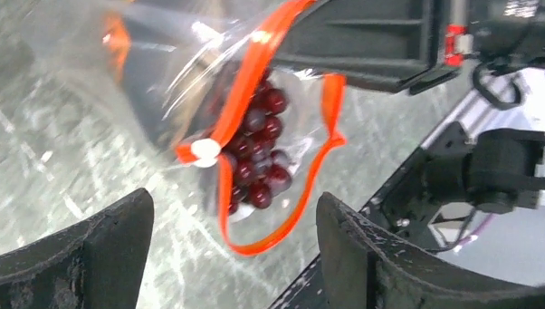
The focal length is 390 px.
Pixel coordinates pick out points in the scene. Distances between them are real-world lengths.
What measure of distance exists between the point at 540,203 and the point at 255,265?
303 mm

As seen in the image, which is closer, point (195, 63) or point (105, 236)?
point (105, 236)

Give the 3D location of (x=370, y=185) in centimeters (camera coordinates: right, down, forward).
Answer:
(12.2, 3.8, 49.9)

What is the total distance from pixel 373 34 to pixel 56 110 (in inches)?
11.10

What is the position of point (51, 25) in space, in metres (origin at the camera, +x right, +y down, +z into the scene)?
(-0.204, -0.118, 0.344)

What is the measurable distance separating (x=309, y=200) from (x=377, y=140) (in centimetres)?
13.2

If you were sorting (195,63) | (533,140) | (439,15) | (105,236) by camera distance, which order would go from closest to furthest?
(105,236), (439,15), (195,63), (533,140)

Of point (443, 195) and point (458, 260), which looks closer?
point (443, 195)

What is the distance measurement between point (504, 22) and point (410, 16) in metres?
0.047

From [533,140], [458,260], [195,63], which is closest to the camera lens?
[195,63]

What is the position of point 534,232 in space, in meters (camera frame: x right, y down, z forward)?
(0.419, 0.125, 0.648)

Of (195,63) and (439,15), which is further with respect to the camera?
(195,63)

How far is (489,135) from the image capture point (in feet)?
1.480

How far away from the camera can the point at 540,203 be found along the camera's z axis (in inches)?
16.50

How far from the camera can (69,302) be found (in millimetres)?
78

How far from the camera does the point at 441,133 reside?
0.561 metres

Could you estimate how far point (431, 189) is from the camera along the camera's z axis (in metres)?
0.521

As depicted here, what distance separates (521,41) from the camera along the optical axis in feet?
0.693

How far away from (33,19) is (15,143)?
0.114m

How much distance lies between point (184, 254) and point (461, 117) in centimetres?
44.9

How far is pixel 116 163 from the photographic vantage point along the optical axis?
14.10 inches

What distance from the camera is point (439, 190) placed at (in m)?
0.510

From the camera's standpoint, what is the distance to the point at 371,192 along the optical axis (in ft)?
1.634
